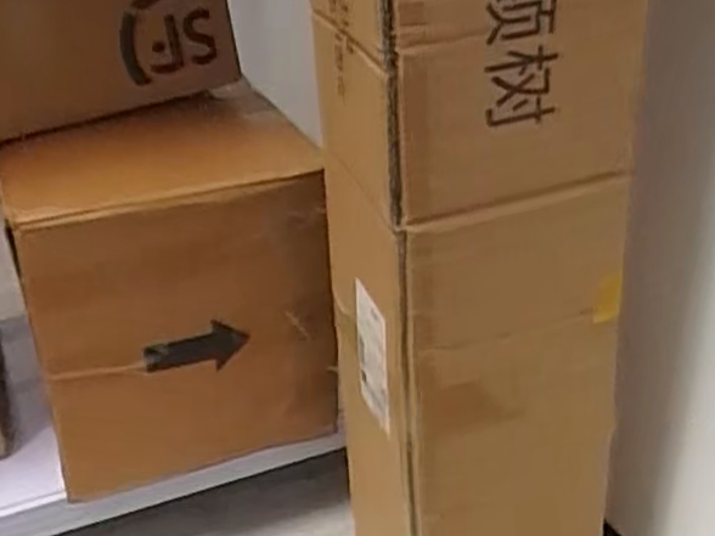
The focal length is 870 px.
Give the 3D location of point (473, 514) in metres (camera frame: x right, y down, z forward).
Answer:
(0.101, 0.215, 0.752)

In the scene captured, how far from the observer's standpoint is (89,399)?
0.889m

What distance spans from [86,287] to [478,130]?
423 mm

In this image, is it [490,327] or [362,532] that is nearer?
[490,327]

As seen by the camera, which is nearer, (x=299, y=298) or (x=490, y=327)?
(x=490, y=327)

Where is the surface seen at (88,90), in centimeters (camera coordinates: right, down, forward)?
(-31.8, -21.0, 103.3)

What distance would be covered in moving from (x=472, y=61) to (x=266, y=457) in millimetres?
592

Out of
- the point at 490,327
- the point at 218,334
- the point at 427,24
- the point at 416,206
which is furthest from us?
the point at 218,334

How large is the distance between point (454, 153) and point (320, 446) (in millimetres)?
561

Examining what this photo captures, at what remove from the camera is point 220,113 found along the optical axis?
947 mm

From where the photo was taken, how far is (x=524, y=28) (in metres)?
0.575

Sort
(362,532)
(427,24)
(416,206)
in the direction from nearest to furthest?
(427,24) → (416,206) → (362,532)

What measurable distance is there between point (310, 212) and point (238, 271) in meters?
0.095

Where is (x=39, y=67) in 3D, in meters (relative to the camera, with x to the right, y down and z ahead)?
(-0.383, -0.242, 1.054)

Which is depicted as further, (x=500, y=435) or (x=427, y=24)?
(x=500, y=435)

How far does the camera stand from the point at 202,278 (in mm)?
865

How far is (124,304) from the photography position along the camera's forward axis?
0.839m

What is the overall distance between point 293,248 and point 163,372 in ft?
0.596

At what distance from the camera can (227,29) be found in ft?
3.014

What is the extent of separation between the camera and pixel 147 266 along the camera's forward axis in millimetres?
835

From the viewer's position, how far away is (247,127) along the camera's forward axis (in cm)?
92.2

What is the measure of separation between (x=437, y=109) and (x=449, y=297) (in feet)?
0.521

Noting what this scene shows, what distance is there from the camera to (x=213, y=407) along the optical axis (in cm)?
92.2
